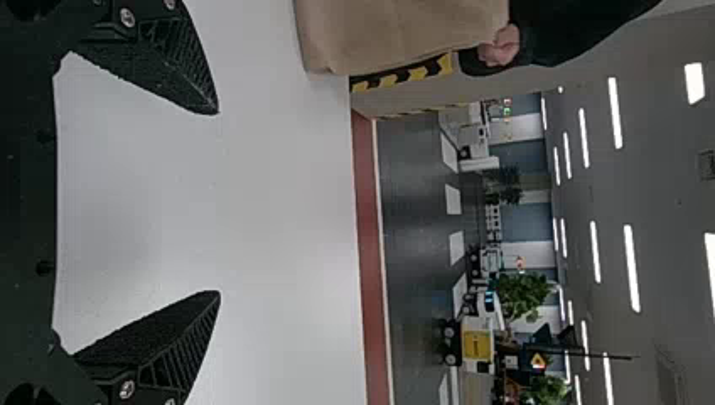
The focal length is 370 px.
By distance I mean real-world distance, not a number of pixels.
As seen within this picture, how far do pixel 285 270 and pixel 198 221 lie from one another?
134 mm

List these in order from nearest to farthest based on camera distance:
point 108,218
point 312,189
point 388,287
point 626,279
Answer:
point 108,218 < point 312,189 < point 388,287 < point 626,279

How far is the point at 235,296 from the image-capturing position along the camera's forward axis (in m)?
0.338

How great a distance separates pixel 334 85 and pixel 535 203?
32.474 feet

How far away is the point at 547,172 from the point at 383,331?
783.4 cm

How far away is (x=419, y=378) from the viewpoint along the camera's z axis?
3.885 meters

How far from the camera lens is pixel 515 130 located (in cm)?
922.7

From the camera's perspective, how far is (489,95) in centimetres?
262.1

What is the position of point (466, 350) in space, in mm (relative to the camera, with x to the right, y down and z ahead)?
(1430, 2066, 5048)

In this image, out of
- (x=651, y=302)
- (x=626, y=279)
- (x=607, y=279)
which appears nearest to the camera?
(x=651, y=302)

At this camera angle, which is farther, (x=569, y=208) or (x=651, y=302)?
(x=569, y=208)

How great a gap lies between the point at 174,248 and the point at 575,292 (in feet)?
33.548

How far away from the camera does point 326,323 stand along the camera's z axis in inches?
19.05

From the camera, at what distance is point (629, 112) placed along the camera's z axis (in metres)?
5.032

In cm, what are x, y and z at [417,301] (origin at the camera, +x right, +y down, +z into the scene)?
(60.9, 112.2, 409.7)

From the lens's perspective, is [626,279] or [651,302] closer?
[651,302]

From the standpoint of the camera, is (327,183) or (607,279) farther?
(607,279)

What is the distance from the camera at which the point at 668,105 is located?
3.827 metres

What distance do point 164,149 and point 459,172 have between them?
8766mm

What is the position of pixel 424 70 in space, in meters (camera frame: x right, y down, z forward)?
(0.362, -0.775, 2.163)

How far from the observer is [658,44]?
1.984 metres

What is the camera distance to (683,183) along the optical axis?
3638mm

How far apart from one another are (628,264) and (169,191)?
22.495 feet
